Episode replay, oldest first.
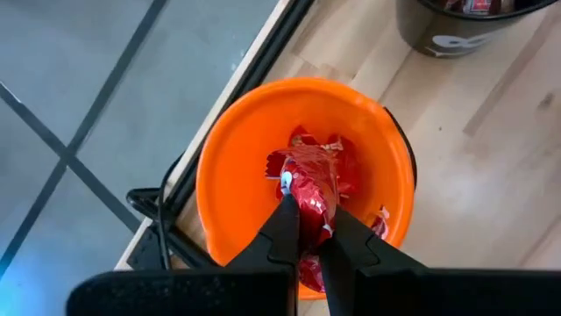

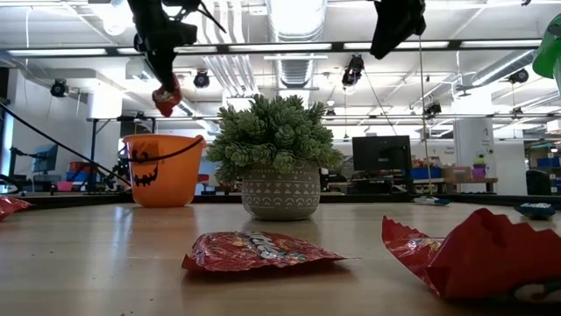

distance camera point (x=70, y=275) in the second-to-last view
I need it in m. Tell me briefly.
About 1.51 meters from the camera.

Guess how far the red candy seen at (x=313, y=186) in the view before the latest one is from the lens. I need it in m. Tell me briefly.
Depth: 0.09 meters.

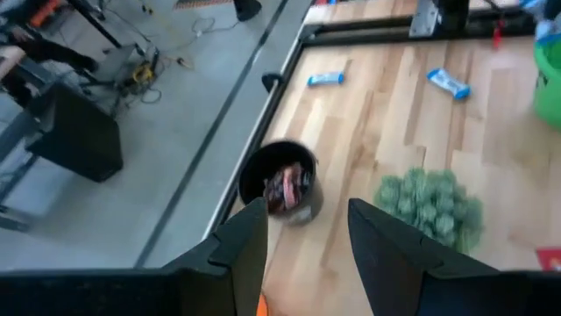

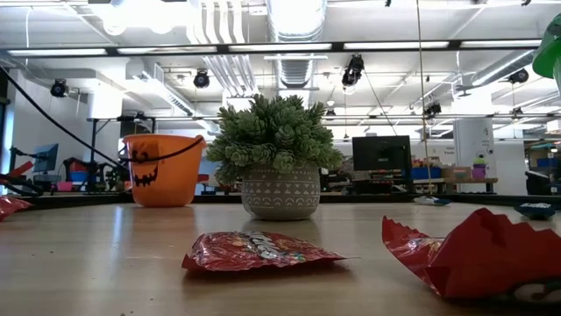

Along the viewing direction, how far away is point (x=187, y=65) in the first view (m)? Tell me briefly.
About 1.36 meters from the camera.

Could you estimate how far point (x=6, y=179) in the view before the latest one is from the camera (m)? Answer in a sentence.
The depth is 2.37 meters.

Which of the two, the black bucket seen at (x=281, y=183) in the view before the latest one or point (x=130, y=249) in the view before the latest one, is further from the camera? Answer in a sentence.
It would be point (x=130, y=249) in the view before the latest one.

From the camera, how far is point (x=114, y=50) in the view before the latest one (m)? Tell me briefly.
About 3.20 meters from the camera.

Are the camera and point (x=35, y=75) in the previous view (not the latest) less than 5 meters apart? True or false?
true

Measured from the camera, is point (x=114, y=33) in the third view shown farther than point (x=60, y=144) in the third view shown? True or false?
true

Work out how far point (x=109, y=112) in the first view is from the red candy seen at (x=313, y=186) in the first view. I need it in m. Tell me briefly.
1.68 meters

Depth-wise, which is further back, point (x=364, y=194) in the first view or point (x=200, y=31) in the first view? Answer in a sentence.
The farther one is point (x=200, y=31) in the first view.

